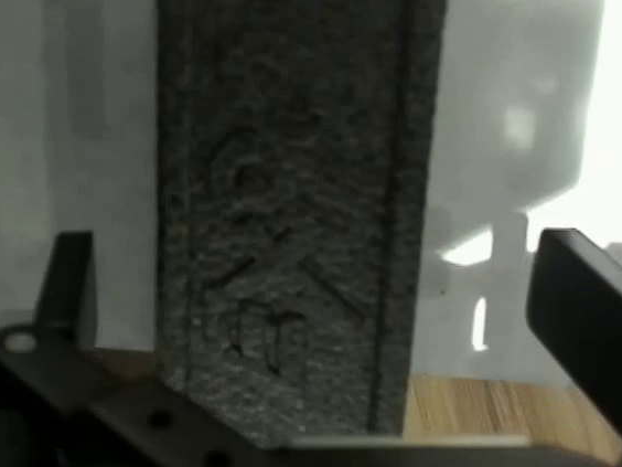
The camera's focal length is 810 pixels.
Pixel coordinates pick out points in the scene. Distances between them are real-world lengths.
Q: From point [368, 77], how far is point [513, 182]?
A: 0.042 m
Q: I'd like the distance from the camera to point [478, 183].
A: 0.173 m
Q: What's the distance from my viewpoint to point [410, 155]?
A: 0.156 m
